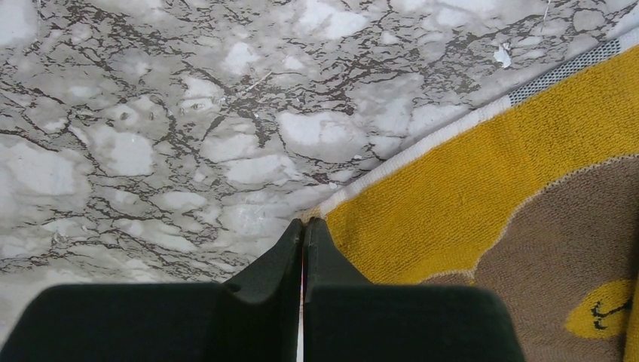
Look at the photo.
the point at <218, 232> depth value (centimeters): 16
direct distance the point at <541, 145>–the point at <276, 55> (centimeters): 12
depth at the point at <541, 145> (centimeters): 15
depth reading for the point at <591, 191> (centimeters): 15
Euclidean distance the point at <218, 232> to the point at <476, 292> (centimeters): 15
